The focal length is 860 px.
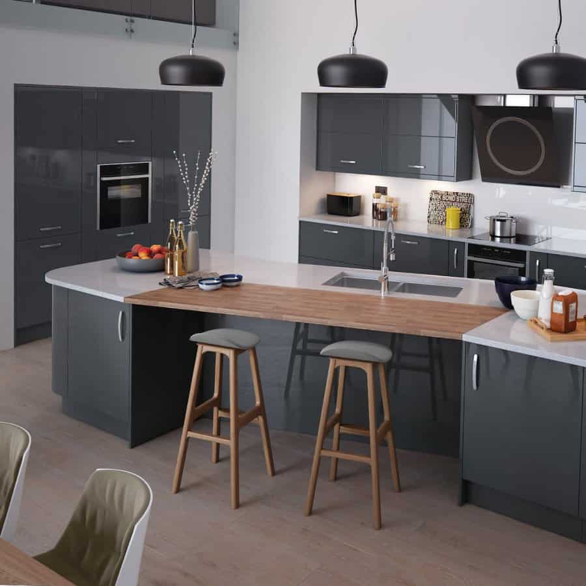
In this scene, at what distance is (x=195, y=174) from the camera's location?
8.24 m

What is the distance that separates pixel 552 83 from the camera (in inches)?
154

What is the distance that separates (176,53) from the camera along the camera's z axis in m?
7.98

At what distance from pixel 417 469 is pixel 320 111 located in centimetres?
434

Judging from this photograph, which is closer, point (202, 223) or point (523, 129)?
point (523, 129)

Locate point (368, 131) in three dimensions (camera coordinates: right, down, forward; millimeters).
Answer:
(681, -1447, 7746)

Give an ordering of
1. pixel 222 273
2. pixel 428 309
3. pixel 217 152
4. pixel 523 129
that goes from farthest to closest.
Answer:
pixel 217 152, pixel 523 129, pixel 222 273, pixel 428 309

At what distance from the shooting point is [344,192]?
27.7ft

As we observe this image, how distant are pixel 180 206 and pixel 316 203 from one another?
132cm

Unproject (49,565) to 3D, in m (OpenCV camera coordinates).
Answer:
(-0.78, 0.87, 2.76)

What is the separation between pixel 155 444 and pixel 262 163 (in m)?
4.03

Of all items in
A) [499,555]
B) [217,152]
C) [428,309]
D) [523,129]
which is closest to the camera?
[499,555]

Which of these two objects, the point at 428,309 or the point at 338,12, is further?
the point at 338,12

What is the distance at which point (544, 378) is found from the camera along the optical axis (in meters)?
3.86

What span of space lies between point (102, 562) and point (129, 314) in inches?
88.7

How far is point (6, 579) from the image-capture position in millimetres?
2268

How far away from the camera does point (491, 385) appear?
13.3 ft

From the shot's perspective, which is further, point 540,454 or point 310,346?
point 310,346

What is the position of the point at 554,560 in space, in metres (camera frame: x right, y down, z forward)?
(1.15, 1.18, 3.80)

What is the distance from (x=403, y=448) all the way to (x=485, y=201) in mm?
3290

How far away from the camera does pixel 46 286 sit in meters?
7.15

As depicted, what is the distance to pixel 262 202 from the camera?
27.8ft

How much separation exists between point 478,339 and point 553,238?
3.39 metres
